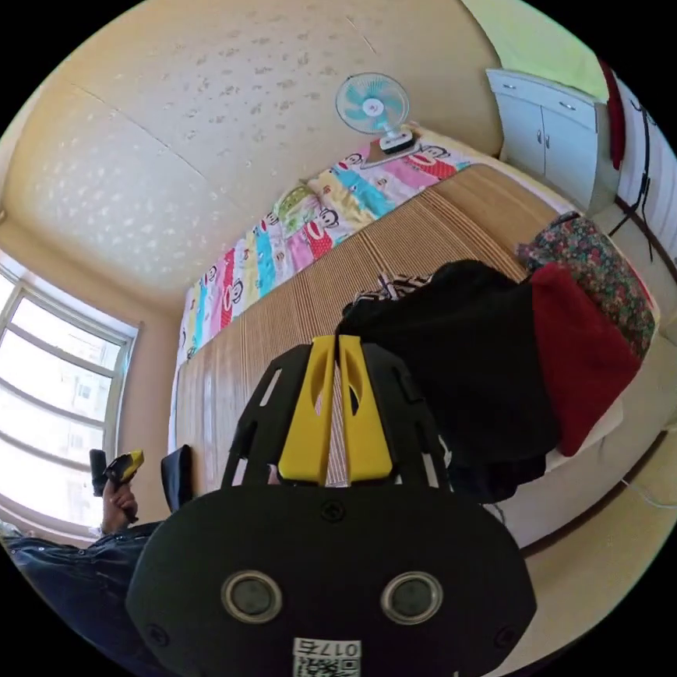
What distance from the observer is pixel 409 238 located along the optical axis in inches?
26.26

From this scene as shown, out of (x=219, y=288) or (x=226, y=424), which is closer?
(x=226, y=424)

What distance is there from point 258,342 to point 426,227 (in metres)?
0.77

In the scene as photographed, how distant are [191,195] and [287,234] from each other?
81.0cm

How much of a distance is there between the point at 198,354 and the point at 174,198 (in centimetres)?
109.4

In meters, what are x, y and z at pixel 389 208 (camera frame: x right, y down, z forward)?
(0.204, -0.510, 0.760)

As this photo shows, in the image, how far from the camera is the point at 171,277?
4.923ft

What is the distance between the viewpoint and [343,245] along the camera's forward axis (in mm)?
815

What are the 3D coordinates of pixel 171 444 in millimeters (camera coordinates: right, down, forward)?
(-965, 610, 950)

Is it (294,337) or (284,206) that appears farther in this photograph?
(284,206)

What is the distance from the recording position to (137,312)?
1461mm

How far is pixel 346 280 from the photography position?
736 millimetres

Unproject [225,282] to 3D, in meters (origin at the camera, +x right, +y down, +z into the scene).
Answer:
(-0.733, -0.368, 1.281)

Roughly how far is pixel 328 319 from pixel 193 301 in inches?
55.12

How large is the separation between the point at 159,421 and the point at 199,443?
34.71 inches

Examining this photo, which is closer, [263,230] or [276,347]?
[276,347]

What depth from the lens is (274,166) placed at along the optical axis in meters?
1.08

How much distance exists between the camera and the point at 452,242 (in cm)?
58.1

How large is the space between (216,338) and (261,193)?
0.98m

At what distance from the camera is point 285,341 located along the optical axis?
77.5 centimetres

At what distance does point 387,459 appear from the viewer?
0.06 metres
